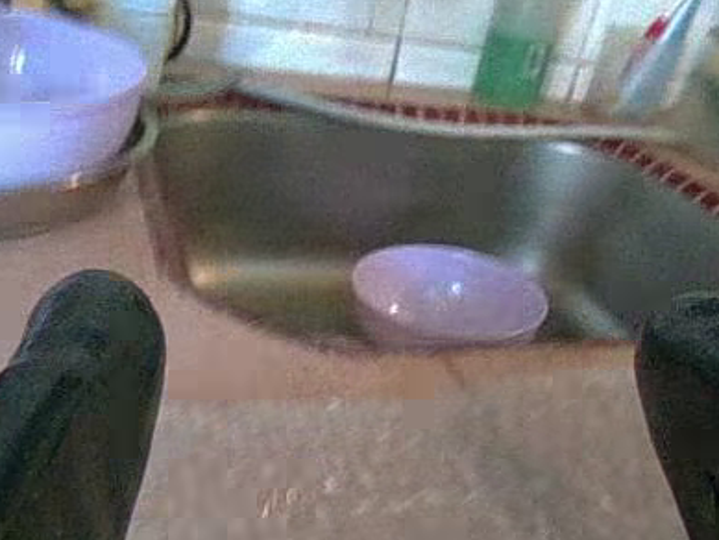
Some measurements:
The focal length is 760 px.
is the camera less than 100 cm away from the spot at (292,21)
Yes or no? Yes
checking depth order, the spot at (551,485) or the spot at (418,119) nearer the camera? spot at (551,485)
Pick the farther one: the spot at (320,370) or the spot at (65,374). spot at (320,370)
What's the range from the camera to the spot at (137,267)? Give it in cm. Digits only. 30.2
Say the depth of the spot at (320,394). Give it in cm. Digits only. 25.1
